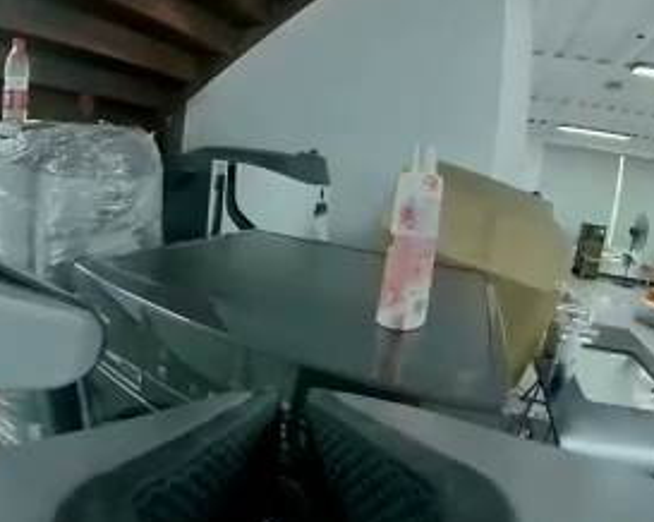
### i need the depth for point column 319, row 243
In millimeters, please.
Roughly 899 millimeters

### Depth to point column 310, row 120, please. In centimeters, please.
Roughly 174.0 centimeters

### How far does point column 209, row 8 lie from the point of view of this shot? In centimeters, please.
Roughly 142.8 centimeters

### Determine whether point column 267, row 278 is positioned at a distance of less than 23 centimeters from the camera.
No

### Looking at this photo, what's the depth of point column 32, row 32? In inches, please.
Roughly 36.8 inches

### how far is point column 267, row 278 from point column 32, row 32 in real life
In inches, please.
Roughly 54.3 inches

